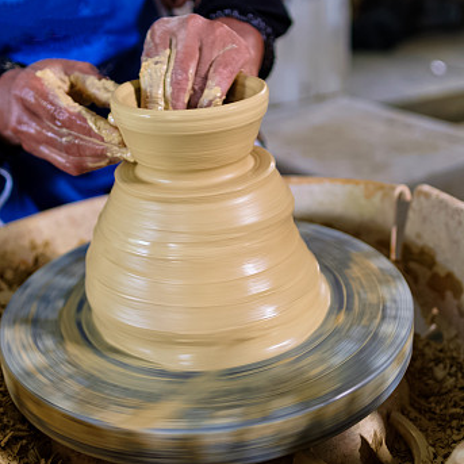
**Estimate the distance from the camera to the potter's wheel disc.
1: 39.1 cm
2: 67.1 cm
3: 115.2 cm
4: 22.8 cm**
2: 67.1 cm

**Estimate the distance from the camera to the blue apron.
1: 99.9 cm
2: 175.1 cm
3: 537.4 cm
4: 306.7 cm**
1: 99.9 cm

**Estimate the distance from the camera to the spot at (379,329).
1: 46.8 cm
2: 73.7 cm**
2: 73.7 cm

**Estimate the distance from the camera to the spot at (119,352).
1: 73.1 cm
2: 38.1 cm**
1: 73.1 cm

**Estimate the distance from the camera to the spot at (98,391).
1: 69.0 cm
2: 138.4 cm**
1: 69.0 cm

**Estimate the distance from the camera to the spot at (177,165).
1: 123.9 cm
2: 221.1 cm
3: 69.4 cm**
3: 69.4 cm

